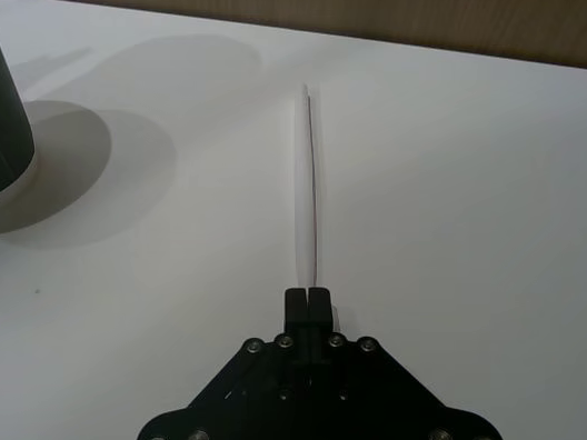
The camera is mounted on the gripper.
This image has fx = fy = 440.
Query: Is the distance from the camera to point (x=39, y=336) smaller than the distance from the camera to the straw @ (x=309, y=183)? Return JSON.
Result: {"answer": true}
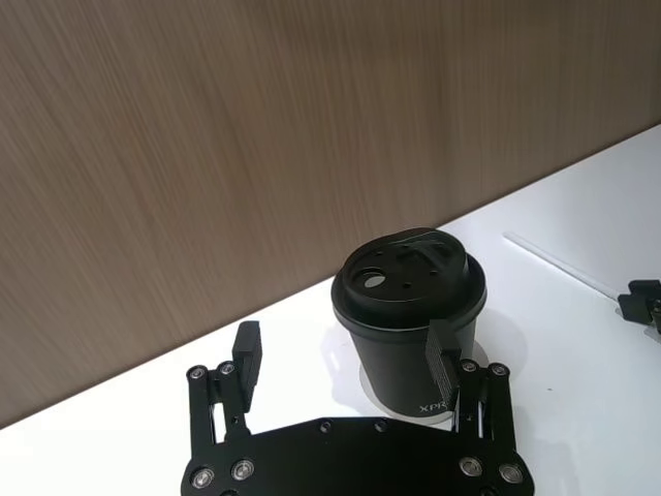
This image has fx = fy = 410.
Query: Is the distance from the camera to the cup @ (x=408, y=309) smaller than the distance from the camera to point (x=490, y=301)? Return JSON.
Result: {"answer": true}
